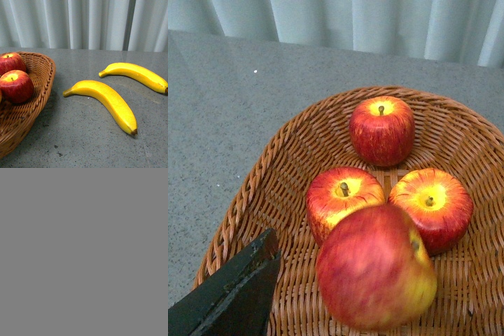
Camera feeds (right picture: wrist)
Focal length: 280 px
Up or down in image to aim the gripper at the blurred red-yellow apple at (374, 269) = down
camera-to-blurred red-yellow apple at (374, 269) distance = 13.6 centimeters
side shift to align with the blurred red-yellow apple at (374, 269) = 0.3 centimeters left
